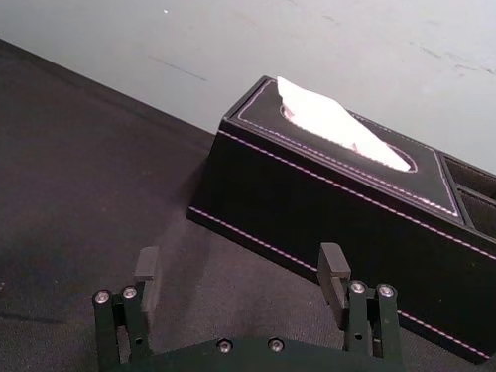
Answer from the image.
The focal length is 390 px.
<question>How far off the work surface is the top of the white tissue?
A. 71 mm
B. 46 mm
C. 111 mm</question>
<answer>C.</answer>
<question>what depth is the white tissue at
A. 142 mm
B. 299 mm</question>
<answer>B.</answer>
